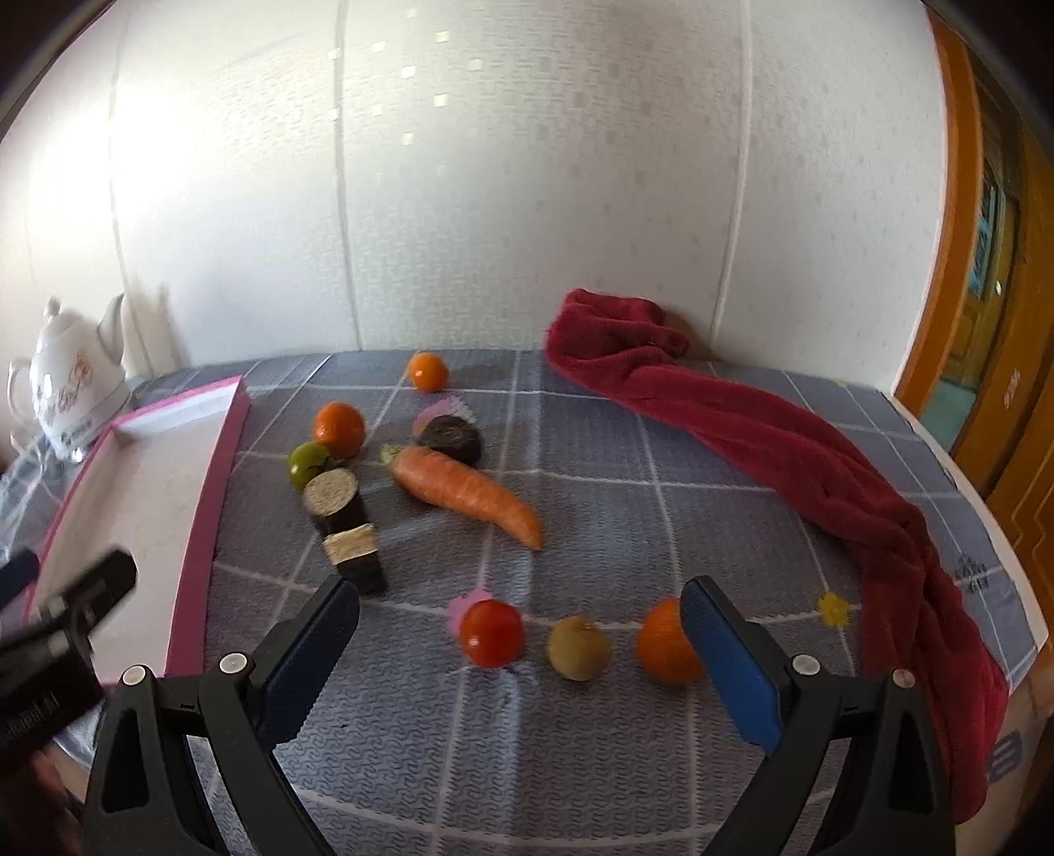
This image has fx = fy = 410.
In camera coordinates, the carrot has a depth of 22.8 cm.
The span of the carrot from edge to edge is 2.6 cm.
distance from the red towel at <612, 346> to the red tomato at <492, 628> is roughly 23.4 cm
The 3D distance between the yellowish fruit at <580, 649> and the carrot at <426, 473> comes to 12.9 cm.
